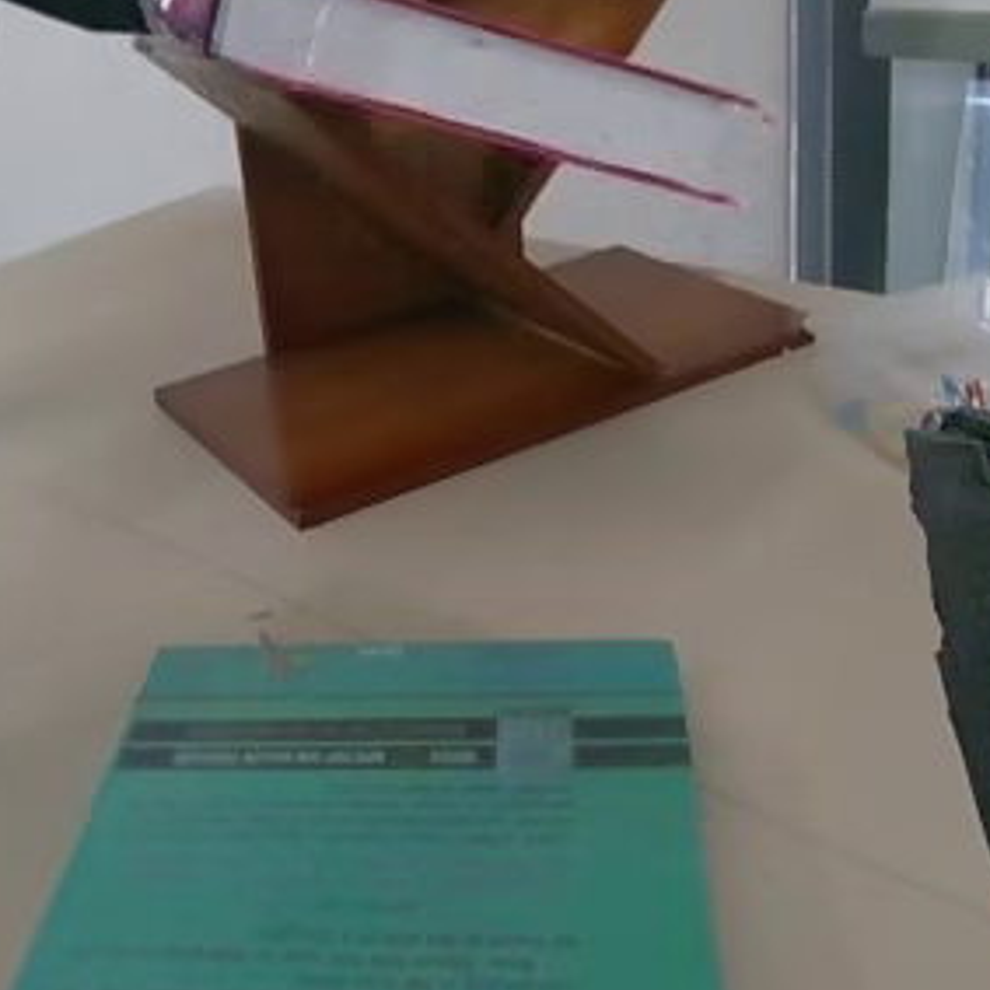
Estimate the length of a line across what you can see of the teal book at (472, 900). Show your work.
Actual span ~ 16.0 cm
Opposite edges: (54, 900), (708, 900)
Span in pixels = 708 - 54 = 654 px
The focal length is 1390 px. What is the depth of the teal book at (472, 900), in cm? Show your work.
Distance = focal length * actual span / span in pixels = 1390 * 16.0 / 654 = 34.0 cm
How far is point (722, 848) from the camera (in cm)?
36.3
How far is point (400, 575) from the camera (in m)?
0.503
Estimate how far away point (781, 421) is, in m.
0.582
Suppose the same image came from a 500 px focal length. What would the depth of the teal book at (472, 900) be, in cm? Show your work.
Distance = focal length * actual span / span in pixels = 500 * 16.0 / 654 = 12.2 cm
